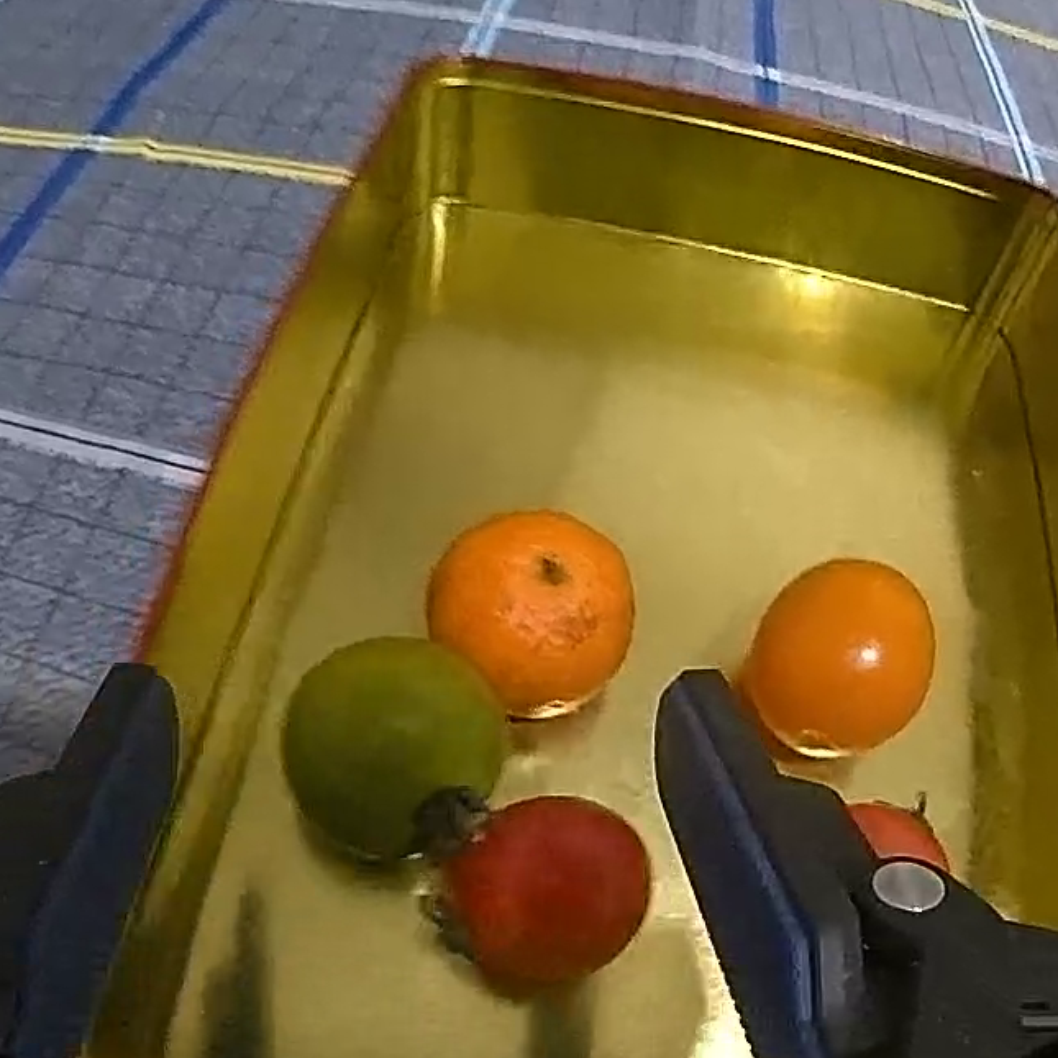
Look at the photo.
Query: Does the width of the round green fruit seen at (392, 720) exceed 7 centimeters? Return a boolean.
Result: False
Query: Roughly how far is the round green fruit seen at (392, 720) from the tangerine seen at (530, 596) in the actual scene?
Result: 3.3 centimeters.
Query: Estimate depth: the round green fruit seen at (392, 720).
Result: 14.9 centimeters.
